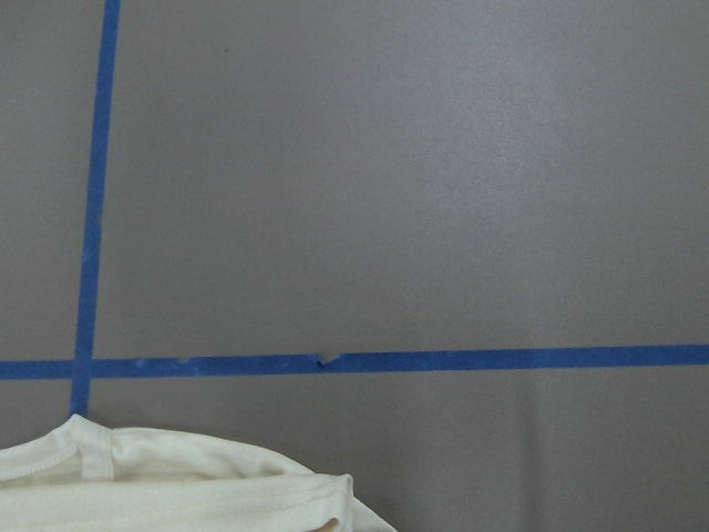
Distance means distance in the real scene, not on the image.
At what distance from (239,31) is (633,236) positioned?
255 mm

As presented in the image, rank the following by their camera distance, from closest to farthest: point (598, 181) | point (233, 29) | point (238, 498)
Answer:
point (238, 498), point (598, 181), point (233, 29)

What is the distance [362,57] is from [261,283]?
14.6cm

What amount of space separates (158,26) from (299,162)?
0.129 meters

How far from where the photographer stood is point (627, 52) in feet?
0.961

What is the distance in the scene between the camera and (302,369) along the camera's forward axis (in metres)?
0.266

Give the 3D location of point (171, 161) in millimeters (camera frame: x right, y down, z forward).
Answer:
(-107, -59, 295)

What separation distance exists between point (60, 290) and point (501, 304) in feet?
0.786

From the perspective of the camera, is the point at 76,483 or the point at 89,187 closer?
the point at 76,483

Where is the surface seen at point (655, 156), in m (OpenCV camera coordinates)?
(0.163, -0.059, 0.279)

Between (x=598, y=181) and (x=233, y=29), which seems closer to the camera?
(x=598, y=181)

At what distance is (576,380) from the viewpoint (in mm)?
256

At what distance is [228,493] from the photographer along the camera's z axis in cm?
25.3

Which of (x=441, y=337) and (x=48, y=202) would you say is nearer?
(x=441, y=337)

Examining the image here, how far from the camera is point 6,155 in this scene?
303 millimetres

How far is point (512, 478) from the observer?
24.8 cm

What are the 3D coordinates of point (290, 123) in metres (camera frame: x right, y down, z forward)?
(-0.038, -0.081, 0.296)

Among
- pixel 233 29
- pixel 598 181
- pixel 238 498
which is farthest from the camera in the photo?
pixel 233 29

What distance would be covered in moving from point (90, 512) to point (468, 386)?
19.9 centimetres

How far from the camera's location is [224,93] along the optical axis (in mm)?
303

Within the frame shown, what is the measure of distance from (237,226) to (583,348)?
0.634 ft

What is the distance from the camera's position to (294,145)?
0.293 meters

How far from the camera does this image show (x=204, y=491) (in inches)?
10.01
